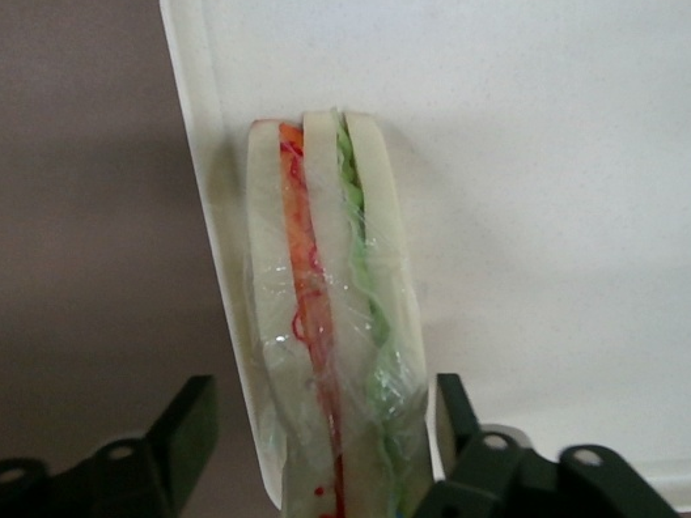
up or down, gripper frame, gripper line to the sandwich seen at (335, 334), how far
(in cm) 2 cm up
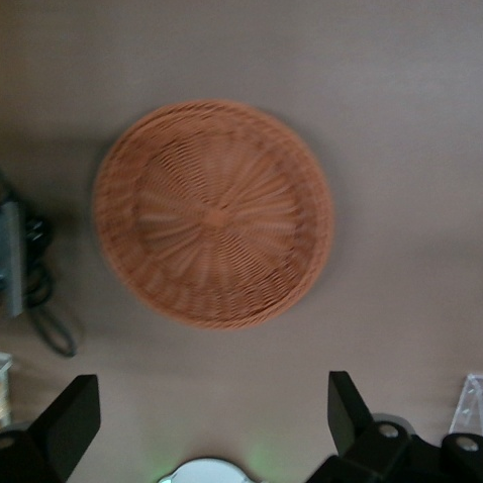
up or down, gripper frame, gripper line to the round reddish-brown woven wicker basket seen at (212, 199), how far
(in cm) 5 cm up
